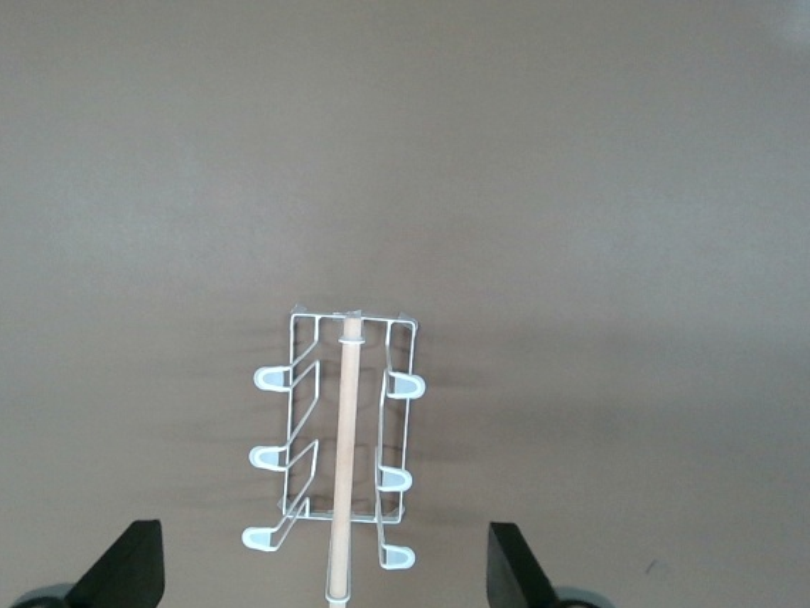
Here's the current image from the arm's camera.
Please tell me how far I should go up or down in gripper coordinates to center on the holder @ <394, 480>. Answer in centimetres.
Down by 7.5 centimetres
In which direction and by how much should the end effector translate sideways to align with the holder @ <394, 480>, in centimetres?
Right by 3.9 centimetres
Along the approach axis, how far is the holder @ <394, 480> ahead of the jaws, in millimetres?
289 millimetres
